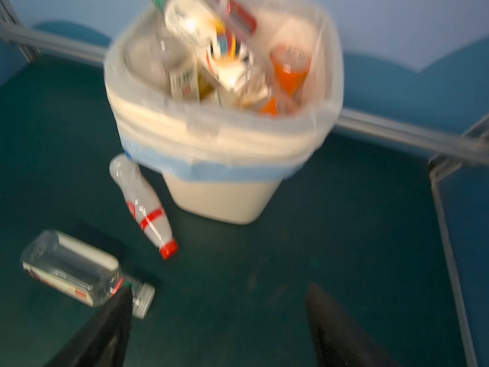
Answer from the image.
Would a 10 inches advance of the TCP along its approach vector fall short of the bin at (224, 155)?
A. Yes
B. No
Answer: B
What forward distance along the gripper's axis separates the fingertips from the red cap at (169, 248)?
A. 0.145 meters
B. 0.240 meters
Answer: B
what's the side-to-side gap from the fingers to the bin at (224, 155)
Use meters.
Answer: 0.012 meters right.
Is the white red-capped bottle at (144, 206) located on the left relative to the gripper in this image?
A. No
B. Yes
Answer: B
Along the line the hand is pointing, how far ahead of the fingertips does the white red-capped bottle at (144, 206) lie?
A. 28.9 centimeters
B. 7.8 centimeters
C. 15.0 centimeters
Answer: A
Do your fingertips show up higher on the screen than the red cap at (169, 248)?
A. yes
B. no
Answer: B
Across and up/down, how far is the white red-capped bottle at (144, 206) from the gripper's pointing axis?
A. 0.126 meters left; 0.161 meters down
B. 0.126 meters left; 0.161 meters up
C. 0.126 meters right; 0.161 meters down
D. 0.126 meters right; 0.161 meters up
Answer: A
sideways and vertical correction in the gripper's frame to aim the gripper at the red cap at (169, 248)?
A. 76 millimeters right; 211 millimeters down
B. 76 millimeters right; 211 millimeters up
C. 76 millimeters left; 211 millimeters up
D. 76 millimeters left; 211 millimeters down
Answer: D
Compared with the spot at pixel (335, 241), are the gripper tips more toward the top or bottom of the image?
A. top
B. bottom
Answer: B
